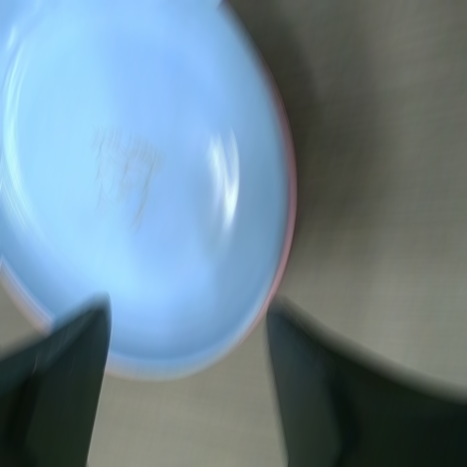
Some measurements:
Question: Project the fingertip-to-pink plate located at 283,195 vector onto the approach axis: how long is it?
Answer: 1.5 inches.

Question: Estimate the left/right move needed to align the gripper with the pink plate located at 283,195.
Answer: Right 1.4 inches.

